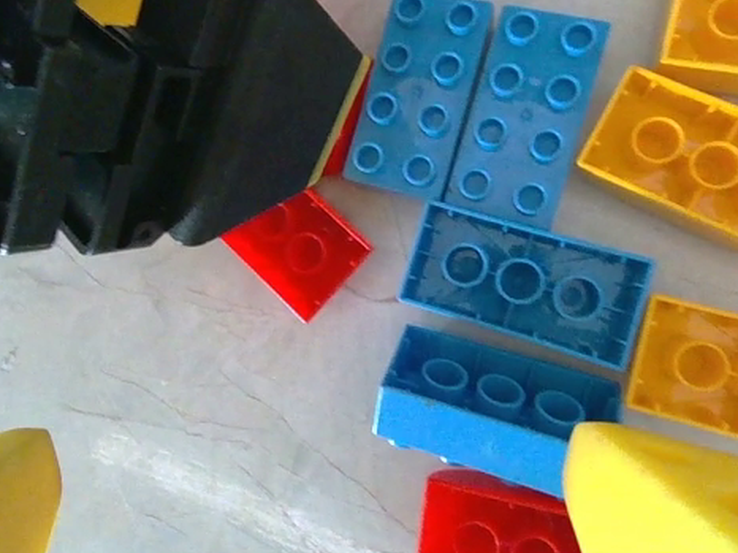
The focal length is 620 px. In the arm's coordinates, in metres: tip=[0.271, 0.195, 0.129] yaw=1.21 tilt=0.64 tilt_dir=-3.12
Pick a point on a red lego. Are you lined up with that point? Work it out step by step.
Red lego: pixel (499, 542)
Spot straight below the gripper: (390, 387)
Offset right in the picture ≈ 0.027 m
Offset up in the picture ≈ -0.044 m
Picture right, in the arm's axes = (cos(yaw), sin(yaw)) = (cos(1.21), sin(1.21)) = (0.353, 0.936)
Picture up, in the arm's axes = (-sin(yaw), cos(yaw)) = (-0.936, 0.353)
Move = offset right * picture right + offset up * picture up = 0.027 * (0.353, 0.936) + (-0.044) * (-0.936, 0.353) = (0.051, 0.010) m
Goal = tip + move = (0.271, 0.195) + (0.051, 0.010) = (0.322, 0.205) m
Distance to move = sqrt(0.051^2 + 0.010^2) = 0.052 m
Lined up (within 0.02 m)? 0.052 >= 0.02, so no
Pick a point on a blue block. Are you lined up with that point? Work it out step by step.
Blue block: pixel (566, 293)
Spot straight below the gripper: (390, 387)
Offset right in the picture ≈ 0.048 m
Offset up in the picture ≈ 0.025 m
Picture right, in the arm's axes = (cos(yaw), sin(yaw)) = (cos(1.21), sin(1.21)) = (0.353, 0.936)
Picture up, in the arm's axes = (-sin(yaw), cos(yaw)) = (-0.936, 0.353)
Move = offset right * picture right + offset up * picture up = 0.048 * (0.353, 0.936) + 0.025 * (-0.936, 0.353) = (-0.006, 0.054) m
Goal = tip + move = (0.271, 0.195) + (-0.006, 0.054) = (0.265, 0.249) m
Distance to move = sqrt((-0.006)^2 + 0.054^2) = 0.054 m
Lined up (within 0.02 m)? 0.054 >= 0.02, so no
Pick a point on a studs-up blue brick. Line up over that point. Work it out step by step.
Studs-up blue brick: pixel (534, 94)
Spot straight below the gripper: (390, 387)
Offset right in the picture ≈ 0.044 m
Offset up in the picture ≈ 0.083 m
Picture right, in the arm's axes = (cos(yaw), sin(yaw)) = (cos(1.21), sin(1.21)) = (0.353, 0.936)
Picture up, in the arm's axes = (-sin(yaw), cos(yaw)) = (-0.936, 0.353)
Move = offset right * picture right + offset up * picture up = 0.044 * (0.353, 0.936) + 0.083 * (-0.936, 0.353) = (-0.062, 0.070) m
Goal = tip + move = (0.271, 0.195) + (-0.062, 0.070) = (0.209, 0.265) m
Distance to move = sqrt((-0.062)^2 + 0.070^2) = 0.094 m
Already lined up (within 0.02 m)? 0.094 >= 0.02, so no
